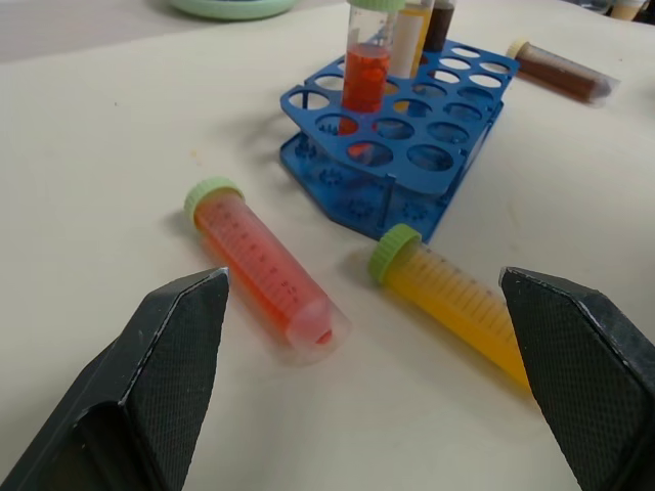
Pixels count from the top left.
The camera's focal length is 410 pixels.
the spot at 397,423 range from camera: 6.4in
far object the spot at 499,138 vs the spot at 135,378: the spot at 499,138
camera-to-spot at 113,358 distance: 2.4in
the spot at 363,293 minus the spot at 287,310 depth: 1.2in
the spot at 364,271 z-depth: 8.7in
